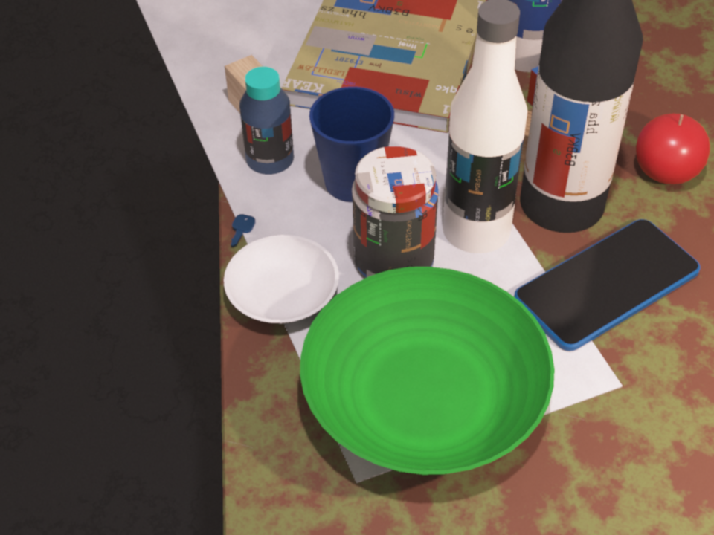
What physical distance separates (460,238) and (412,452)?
0.214 metres

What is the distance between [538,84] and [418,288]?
190mm

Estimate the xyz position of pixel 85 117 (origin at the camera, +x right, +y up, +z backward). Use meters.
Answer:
(-0.524, 0.289, -2.143)

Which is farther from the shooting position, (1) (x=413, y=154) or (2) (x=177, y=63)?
(2) (x=177, y=63)

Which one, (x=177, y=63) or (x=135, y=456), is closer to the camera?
(x=177, y=63)

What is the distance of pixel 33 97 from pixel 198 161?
38.9cm

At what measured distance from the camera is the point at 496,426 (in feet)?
2.735

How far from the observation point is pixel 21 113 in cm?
215.3

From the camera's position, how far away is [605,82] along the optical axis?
848mm

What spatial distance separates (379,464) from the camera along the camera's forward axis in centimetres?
78.0

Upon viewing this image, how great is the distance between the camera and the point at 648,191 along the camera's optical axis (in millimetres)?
1008

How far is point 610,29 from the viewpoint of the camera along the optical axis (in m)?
0.823

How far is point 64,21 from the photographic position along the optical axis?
2340mm

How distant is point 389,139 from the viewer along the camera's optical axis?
96.1cm

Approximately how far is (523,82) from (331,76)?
0.193 meters

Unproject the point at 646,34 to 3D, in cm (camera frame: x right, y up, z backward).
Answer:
(30.1, 24.2, -115.6)

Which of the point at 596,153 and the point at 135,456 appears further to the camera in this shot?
the point at 135,456
